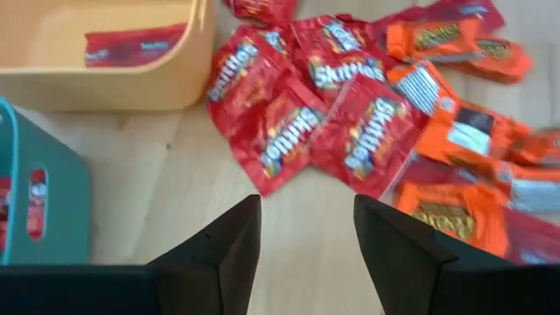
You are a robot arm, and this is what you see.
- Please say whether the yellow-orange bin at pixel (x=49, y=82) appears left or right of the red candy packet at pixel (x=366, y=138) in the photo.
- Left
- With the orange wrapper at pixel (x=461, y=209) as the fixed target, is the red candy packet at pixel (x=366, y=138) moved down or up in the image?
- Down
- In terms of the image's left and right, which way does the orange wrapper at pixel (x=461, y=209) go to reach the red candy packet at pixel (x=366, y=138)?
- Left
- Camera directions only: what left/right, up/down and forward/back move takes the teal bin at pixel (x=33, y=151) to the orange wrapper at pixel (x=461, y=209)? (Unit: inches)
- 10.9in to the right, 1.6in down and 0.9in forward
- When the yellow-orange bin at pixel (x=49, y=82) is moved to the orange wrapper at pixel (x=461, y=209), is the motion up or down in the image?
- Down
